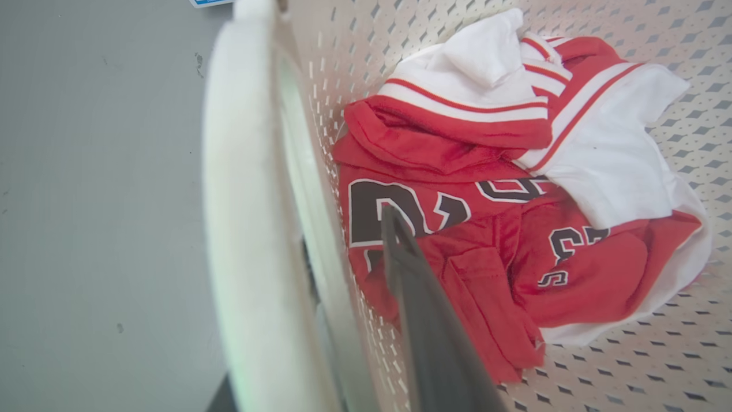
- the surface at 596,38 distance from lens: 20.4 centimeters
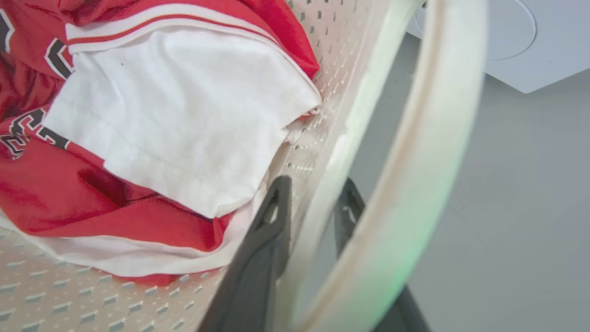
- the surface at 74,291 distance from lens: 15.9 centimeters
